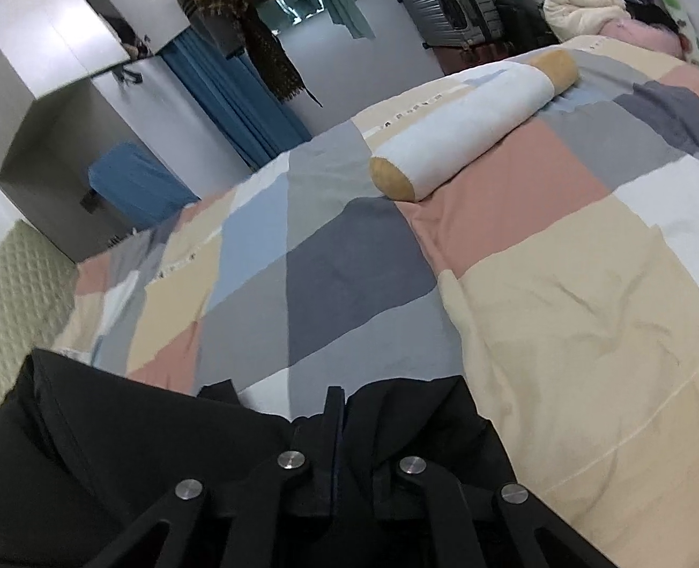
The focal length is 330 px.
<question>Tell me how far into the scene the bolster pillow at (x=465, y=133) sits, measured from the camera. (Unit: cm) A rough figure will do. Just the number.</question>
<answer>36</answer>
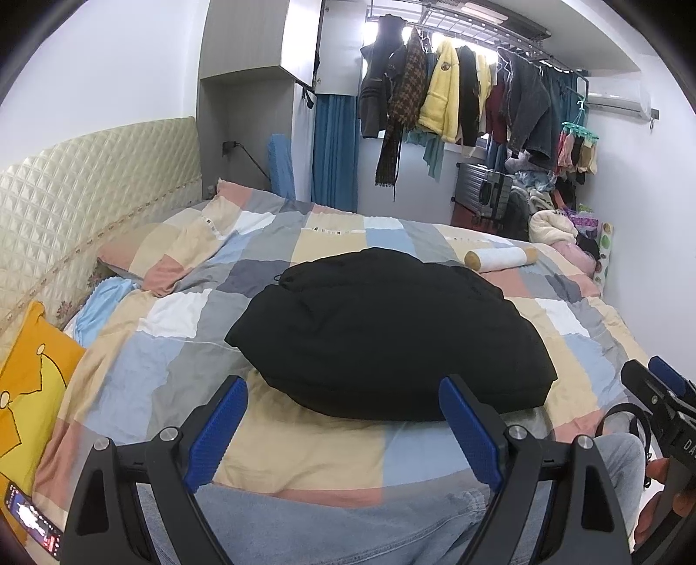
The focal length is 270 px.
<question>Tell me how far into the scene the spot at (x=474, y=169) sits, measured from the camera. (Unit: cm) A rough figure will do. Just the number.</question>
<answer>189</answer>
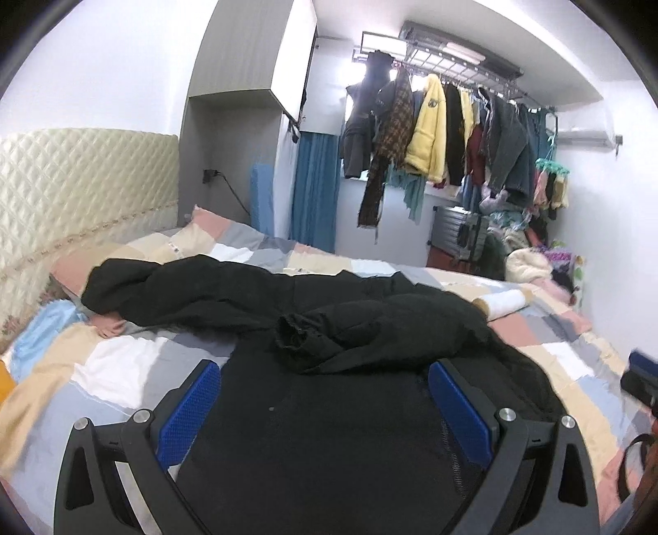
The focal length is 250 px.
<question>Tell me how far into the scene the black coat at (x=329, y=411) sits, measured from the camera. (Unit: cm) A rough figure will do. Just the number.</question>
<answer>28</answer>
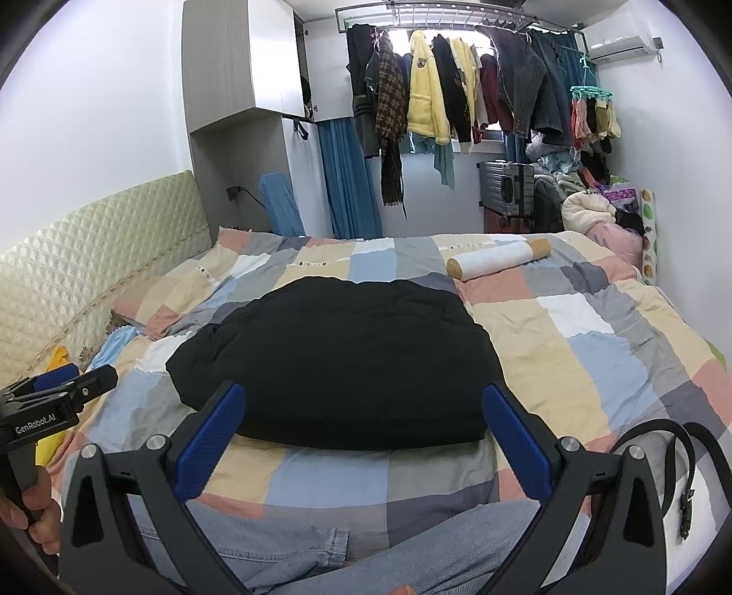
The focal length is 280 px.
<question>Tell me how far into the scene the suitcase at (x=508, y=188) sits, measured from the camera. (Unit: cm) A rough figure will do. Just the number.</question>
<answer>173</answer>
